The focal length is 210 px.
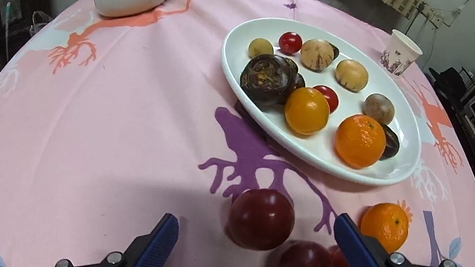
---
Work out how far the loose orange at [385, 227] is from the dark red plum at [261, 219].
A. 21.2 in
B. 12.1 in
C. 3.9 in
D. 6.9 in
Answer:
C
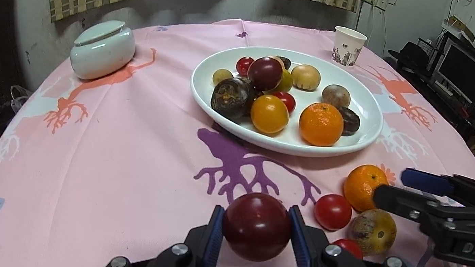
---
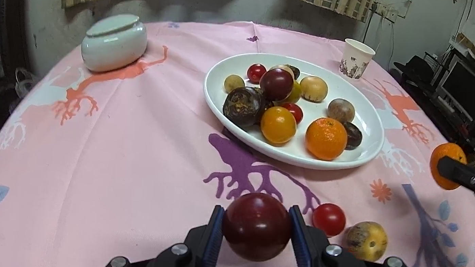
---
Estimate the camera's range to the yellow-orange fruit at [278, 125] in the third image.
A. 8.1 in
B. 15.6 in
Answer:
A
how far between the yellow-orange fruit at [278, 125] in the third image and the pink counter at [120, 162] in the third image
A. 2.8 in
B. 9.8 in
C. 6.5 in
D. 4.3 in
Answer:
C
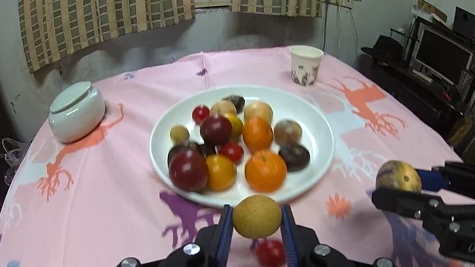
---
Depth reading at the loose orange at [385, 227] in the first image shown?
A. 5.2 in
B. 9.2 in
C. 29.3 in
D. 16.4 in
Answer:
A
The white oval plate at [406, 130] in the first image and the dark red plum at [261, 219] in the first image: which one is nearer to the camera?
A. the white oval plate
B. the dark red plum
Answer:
B
